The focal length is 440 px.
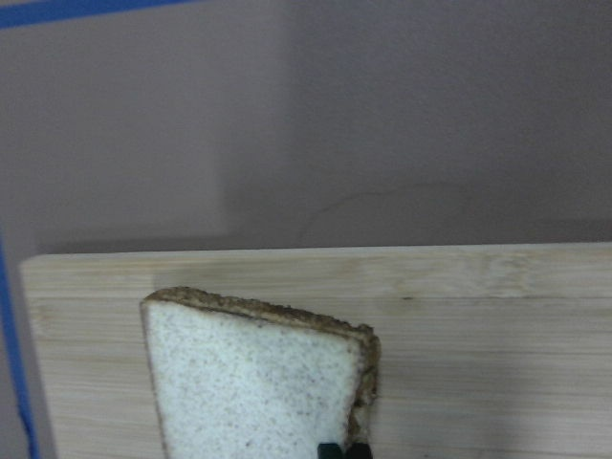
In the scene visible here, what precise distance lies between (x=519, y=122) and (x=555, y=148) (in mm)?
17

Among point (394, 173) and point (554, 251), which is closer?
point (554, 251)

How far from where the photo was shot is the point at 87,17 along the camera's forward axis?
0.688 ft

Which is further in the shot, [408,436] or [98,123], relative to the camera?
[98,123]

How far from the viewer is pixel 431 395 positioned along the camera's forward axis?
0.19 metres

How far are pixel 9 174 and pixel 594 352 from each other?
0.29m

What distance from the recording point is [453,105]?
183 millimetres

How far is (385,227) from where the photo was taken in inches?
7.77

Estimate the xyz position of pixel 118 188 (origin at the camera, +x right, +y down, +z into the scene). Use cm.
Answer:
(-9.5, -2.0, 22.3)

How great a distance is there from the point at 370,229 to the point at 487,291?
0.06m

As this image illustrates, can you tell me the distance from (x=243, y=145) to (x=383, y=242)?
78 millimetres

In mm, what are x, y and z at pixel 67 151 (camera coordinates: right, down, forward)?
(-122, -39, 225)

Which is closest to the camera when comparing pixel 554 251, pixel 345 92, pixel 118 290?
pixel 554 251

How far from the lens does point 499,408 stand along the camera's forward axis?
0.18 meters

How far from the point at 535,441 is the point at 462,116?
5.39 inches

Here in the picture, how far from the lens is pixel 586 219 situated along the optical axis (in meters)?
0.18

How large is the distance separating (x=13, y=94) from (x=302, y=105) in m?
0.15

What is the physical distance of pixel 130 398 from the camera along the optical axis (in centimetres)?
22.1

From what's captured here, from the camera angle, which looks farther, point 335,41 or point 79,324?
point 79,324

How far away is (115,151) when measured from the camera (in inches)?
8.63

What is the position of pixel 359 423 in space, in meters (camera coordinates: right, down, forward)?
(0.021, 0.078, 0.176)

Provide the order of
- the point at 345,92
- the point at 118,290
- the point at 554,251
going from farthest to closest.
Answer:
the point at 118,290 > the point at 345,92 > the point at 554,251

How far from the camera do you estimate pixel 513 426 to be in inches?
7.14
